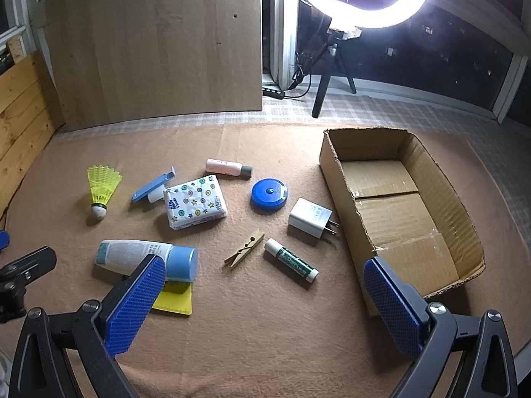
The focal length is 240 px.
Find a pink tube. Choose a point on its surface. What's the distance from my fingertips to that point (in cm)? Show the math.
Where the fingertips would meet: at (265, 254), depth ≈ 12.9 cm
Pink tube: at (229, 168), depth ≈ 34.7 cm
Forward = object depth - fingertip depth = 34.7 - 12.9 = 21.8 cm
Right of the fingertips ≈ -5.2 cm
Down from the fingertips ≈ -6.7 cm
Straight-line distance = sqrt(forward^2 + right^2 + down^2) = sqrt(21.8^2 + (-5.2)^2 + (-6.7)^2) = 23.4 cm
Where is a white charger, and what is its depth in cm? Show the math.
Position in the image: (310, 218)
Edge pixels: (308, 233), (321, 206)
Size in the image = sqrt((321 - 308)^2 + (233 - 206)^2) = 30 px
True size ≈ 3.7 cm
Distance = focal length * true size / size in the image = 240 * 3.7 / 30 = 29.6 cm
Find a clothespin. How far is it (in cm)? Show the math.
Position in the image: (245, 251)
Edge pixels: (227, 266), (262, 232)
Size in the image = sqrt((262 - 227)^2 + (266 - 232)^2) = 49 px
True size ≈ 5.9 cm
Distance = focal length * true size / size in the image = 240 * 5.9 / 49 = 28.9 cm
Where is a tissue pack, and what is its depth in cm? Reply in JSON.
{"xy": [194, 206], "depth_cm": 28.5}
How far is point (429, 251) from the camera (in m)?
0.26
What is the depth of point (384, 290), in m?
0.08
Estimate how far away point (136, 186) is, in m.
0.34
